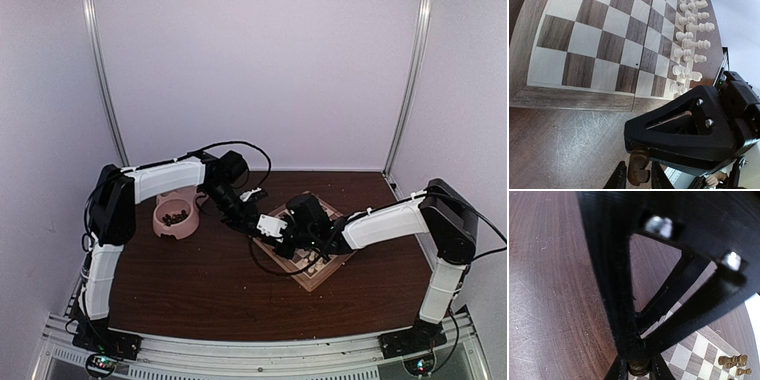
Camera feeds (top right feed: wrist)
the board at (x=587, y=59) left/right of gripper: Left
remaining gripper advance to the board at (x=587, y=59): 5.9 cm
